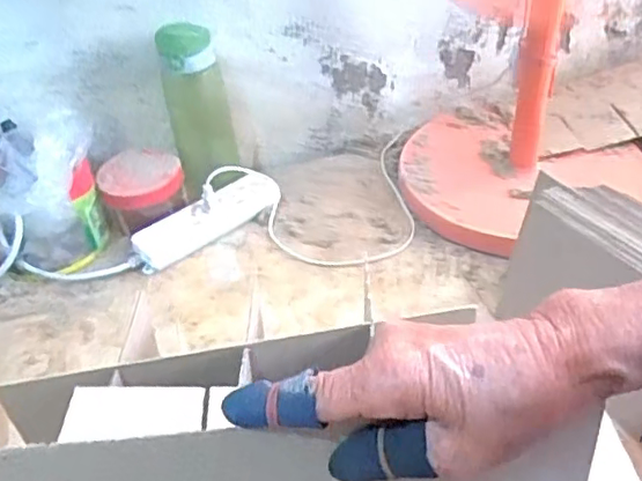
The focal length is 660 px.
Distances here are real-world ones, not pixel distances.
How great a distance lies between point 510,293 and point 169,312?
0.378 m

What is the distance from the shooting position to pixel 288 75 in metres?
0.919

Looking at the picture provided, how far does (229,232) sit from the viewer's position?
85.3cm

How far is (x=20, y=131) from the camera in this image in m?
0.836

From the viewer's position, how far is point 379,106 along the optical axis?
0.968 m

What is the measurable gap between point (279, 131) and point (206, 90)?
0.460ft

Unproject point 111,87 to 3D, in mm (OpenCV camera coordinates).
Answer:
(-277, -203, 877)

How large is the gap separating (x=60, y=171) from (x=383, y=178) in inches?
16.35

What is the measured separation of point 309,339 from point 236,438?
0.232 m

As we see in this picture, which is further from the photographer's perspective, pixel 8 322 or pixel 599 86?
pixel 599 86

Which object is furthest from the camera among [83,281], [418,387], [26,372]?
[83,281]

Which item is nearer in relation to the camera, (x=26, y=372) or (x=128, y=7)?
(x=26, y=372)

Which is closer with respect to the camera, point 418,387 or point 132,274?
point 418,387

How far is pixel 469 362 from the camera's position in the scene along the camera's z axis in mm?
266

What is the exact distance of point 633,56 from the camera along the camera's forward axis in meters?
1.006

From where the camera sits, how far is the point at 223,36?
2.879 feet

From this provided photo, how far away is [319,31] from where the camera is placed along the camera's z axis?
2.950 ft

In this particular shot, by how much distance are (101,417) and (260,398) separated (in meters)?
0.207

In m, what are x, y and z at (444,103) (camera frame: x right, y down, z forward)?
(0.185, -0.204, 0.989)

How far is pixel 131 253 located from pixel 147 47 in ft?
0.882

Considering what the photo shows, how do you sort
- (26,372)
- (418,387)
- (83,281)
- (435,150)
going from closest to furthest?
(418,387) → (26,372) → (83,281) → (435,150)

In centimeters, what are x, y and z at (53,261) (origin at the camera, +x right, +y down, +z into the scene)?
(-32.7, 2.6, 81.3)

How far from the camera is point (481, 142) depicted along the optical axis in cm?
93.0
